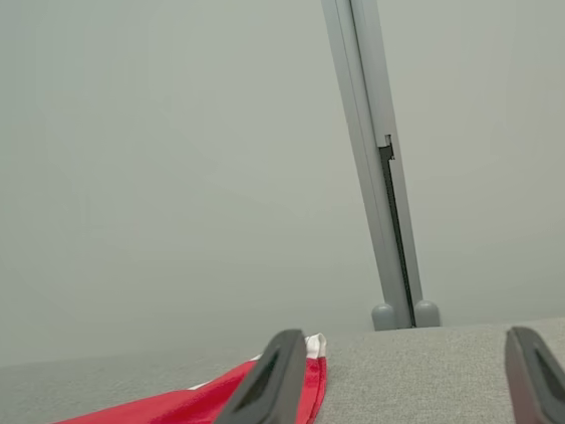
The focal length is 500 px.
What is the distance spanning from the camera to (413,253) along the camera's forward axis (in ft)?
2.390

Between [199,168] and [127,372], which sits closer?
[127,372]

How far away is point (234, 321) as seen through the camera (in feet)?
2.845

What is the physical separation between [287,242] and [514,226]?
34.9 centimetres

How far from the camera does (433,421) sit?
29.6cm

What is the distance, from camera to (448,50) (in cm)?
66.2

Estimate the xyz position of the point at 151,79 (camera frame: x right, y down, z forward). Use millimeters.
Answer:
(-185, -188, 824)

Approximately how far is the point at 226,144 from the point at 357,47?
0.786ft

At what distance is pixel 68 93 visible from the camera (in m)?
0.874

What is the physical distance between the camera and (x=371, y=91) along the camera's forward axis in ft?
2.341

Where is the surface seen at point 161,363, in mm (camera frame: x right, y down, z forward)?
(-118, 148, 503)

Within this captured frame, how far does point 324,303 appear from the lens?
0.802 metres

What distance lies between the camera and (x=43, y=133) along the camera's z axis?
0.905 meters

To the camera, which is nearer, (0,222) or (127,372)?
(127,372)

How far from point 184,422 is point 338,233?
0.472 m

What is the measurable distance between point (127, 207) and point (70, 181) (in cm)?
10.2

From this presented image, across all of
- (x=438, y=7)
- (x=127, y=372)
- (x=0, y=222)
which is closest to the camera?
(x=127, y=372)

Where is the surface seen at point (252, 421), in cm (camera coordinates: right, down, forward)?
(-0.6, 3.5, 8.2)

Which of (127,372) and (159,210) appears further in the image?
(159,210)

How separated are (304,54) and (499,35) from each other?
0.264 m

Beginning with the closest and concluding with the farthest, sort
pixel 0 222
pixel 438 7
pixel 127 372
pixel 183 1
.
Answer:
pixel 127 372 < pixel 438 7 < pixel 183 1 < pixel 0 222

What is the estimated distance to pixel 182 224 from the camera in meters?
0.860

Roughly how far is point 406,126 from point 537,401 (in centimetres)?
65.6
